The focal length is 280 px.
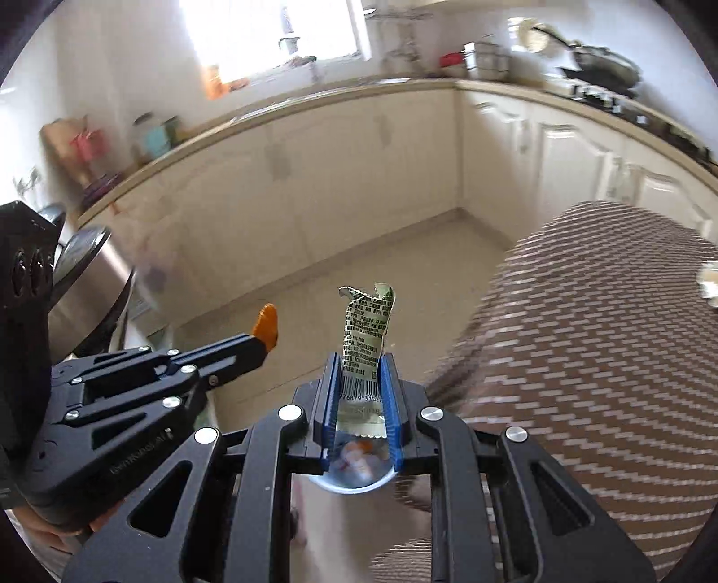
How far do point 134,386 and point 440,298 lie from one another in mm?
1094

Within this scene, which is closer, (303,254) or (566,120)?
(566,120)

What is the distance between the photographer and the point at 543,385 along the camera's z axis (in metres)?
0.122

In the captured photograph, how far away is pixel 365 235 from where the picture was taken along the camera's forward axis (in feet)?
4.214

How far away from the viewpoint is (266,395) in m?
0.907

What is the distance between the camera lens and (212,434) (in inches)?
2.60

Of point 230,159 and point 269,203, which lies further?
point 269,203

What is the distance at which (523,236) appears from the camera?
1.070m

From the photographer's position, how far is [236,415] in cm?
85.3

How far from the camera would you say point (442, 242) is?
1.338m

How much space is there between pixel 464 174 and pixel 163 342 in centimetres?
147.5

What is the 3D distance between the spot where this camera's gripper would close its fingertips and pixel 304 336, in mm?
978

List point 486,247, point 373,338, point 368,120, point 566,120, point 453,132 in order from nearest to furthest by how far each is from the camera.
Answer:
1. point 373,338
2. point 566,120
3. point 368,120
4. point 453,132
5. point 486,247

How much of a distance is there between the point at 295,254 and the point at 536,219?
1.052m

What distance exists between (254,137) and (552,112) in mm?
1046

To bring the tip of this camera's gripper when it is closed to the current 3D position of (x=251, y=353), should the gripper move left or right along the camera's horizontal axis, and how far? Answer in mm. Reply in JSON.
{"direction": "left", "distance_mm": 59}

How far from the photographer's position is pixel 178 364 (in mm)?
110

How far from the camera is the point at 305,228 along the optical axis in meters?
1.123

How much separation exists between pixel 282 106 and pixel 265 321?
929 mm

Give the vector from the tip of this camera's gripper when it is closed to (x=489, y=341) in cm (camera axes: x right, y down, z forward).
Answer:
(8.3, -0.5, 3.2)

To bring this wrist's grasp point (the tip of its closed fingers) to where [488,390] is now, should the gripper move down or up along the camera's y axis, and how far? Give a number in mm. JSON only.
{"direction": "down", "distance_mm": 20}

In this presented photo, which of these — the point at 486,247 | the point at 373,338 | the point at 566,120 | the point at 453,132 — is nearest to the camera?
the point at 373,338

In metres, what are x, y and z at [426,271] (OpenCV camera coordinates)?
(0.305, -0.091, 1.217)

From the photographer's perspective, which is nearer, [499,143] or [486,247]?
[499,143]

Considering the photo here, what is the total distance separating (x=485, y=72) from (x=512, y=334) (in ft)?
5.138

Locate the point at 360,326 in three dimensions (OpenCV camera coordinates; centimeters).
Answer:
(0.1, 1.6, 13.0)

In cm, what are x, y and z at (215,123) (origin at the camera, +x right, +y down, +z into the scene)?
(-74.0, -87.1, 109.5)
